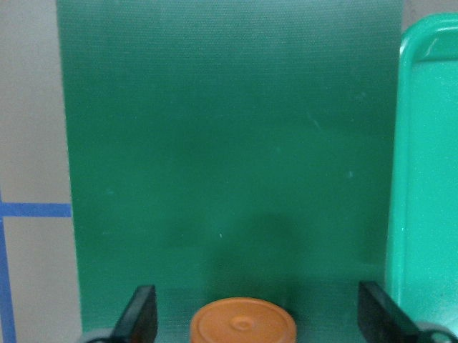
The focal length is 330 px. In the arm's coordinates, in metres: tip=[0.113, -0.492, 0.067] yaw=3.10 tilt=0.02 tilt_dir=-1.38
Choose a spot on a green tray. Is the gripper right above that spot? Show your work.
Green tray: pixel (422, 275)
Spot straight below the gripper: (254, 287)
Gap right in the image ≈ 0.122 m
Gap up in the image ≈ -0.024 m, after correcting for the viewing angle (in raw pixels, the point is above the landing spot)
Image right, in the arm's axes = (cos(yaw), sin(yaw)) = (cos(3.10), sin(3.10)) = (-0.999, 0.042)
Image up, in the arm's axes = (-sin(yaw), cos(yaw)) = (-0.042, -0.999)
Move = gap right × image right + gap up × image up = 0.122 × (-0.999, 0.042) + (-0.024) × (-0.042, -0.999) = (-0.121, 0.029) m
New position = tip + move = (0.113, -0.492) + (-0.121, 0.029) = (-0.008, -0.463) m
Distance to move = √((-0.121)² + 0.029²) = 0.124 m
Lined up (within 0.02 m)? 0.124 ≥ 0.02, so no
